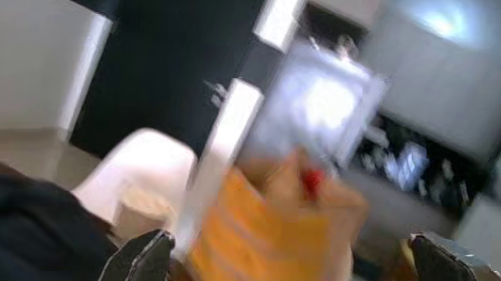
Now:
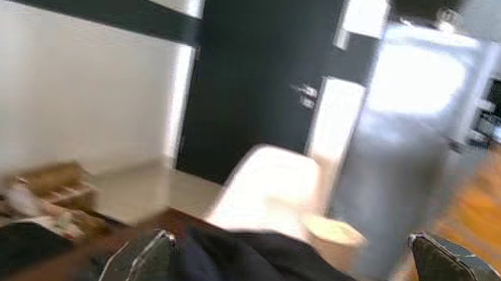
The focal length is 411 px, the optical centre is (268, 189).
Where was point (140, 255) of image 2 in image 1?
on the gripper
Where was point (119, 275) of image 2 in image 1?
on the gripper
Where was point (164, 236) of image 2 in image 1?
on the gripper
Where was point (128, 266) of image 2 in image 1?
on the gripper
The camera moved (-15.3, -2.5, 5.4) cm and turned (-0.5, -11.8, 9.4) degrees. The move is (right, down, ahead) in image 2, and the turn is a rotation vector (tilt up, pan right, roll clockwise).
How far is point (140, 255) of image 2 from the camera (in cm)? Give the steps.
Match in image 1: it moves with the camera, so can't triangulate
Estimated depth ≈ 8.8 cm
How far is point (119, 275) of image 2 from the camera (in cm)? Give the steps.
Match in image 1: it moves with the camera, so can't triangulate
Estimated depth ≈ 8.1 cm
